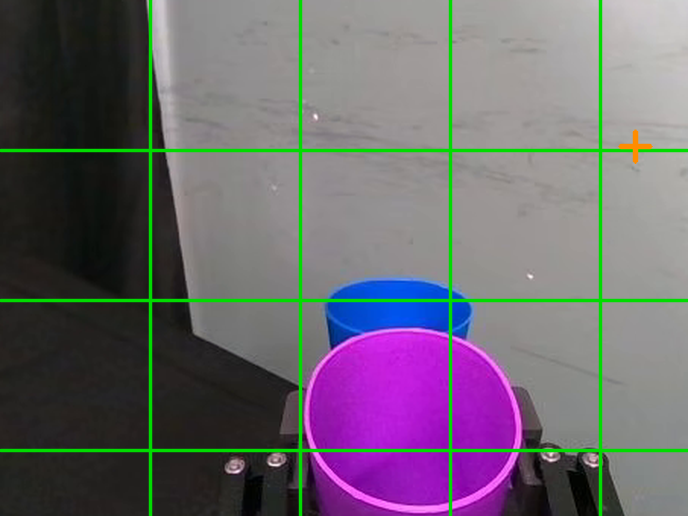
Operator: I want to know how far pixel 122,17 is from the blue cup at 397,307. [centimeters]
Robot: The distance is about 79.9cm.
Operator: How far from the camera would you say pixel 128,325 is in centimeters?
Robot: I'd estimate 63.0cm.
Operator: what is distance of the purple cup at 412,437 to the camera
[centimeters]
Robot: 17.5cm or so.
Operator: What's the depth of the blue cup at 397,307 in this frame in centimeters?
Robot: I'd say 29.4cm.
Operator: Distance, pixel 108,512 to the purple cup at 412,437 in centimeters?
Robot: It comes to 29.5cm.
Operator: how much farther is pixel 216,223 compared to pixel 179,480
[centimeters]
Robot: By about 60.3cm.
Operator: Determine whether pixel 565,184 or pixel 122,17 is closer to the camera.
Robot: pixel 565,184
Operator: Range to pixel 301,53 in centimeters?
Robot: I'd say 78.8cm.
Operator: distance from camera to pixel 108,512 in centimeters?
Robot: Maybe 39.1cm.
